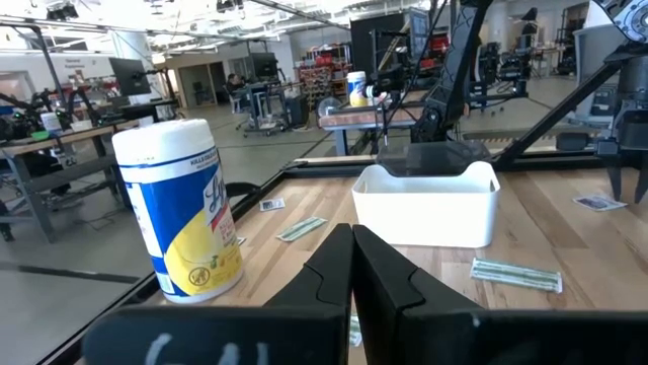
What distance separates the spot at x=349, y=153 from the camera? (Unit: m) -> It's about 1.978 metres away.
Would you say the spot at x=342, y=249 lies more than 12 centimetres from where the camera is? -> No
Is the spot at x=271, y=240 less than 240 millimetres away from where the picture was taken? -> No
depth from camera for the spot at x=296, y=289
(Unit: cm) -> The camera is 6.3 centimetres from the spot at x=296, y=289.
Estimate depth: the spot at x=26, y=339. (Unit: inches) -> It's about 64.3 inches away.
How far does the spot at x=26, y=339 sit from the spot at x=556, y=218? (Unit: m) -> 2.293 metres or so.
